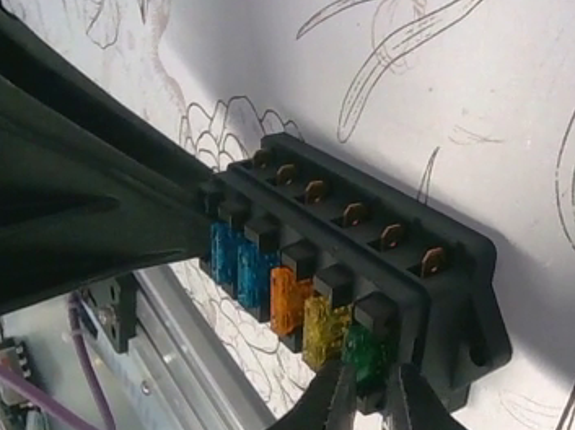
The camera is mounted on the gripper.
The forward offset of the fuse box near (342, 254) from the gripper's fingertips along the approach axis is 1 inch.
